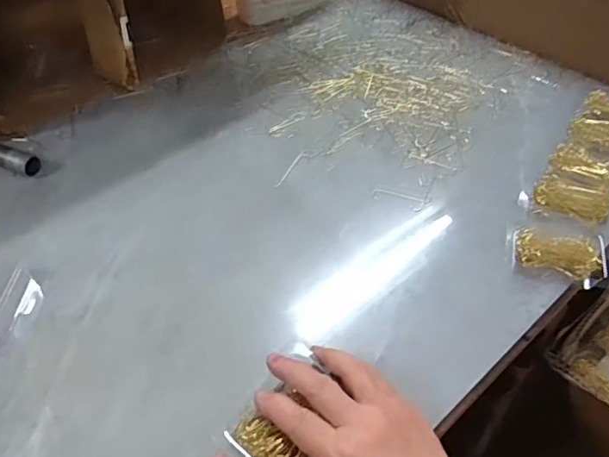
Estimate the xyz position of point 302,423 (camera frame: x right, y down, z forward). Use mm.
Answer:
(-1, 128, 316)

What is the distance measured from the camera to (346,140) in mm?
584

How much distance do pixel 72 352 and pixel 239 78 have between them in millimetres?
436

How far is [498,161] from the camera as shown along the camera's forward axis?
53.7 centimetres

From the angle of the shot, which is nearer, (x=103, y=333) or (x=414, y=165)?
(x=103, y=333)

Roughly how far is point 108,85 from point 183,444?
0.539 metres

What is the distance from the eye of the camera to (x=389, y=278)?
0.431 metres

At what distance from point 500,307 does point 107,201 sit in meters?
0.406

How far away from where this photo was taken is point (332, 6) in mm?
864

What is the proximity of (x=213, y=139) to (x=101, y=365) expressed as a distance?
30.2 cm

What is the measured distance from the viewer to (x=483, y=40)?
0.746m

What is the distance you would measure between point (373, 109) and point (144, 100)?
0.308m

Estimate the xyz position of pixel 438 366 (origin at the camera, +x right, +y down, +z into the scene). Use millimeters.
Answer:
(106, 109, 371)

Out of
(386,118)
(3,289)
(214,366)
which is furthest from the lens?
(386,118)

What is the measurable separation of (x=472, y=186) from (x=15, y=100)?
609mm

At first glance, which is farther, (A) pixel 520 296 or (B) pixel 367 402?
(A) pixel 520 296

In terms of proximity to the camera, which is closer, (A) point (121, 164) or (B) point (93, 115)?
(A) point (121, 164)

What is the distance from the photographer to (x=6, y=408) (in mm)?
375

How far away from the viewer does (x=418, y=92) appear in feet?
2.116

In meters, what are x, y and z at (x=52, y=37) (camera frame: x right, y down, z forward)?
(-0.386, -0.294, 0.764)

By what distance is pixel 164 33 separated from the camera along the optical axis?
0.786m

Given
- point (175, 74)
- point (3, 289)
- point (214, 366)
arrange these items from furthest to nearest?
point (175, 74)
point (3, 289)
point (214, 366)

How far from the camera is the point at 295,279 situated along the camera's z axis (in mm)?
445
